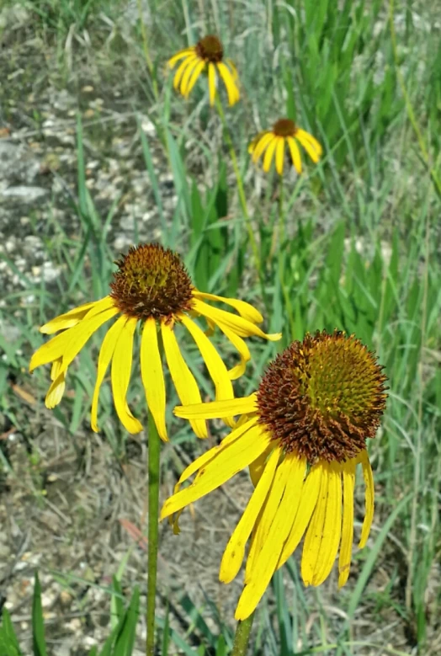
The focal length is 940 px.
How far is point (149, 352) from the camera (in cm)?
22.6
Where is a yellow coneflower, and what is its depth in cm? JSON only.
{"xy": [294, 462], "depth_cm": 19.8}
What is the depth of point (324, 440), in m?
0.197
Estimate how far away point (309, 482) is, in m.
0.197
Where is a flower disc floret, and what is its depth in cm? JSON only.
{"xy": [322, 397], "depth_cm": 20.3}
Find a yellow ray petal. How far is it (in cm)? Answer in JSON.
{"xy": [273, 536], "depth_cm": 18.9}
